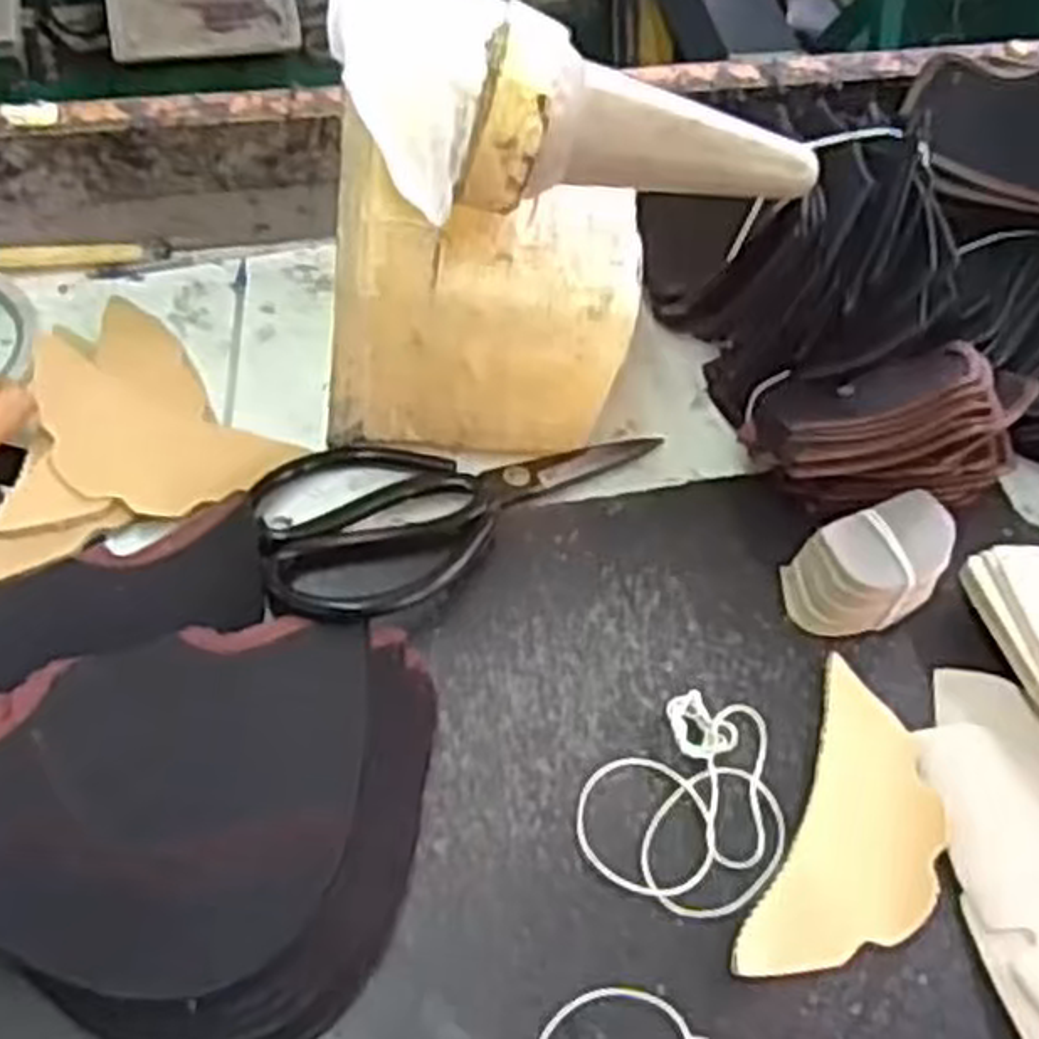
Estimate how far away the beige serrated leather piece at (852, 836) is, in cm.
47.6
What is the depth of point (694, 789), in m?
0.478
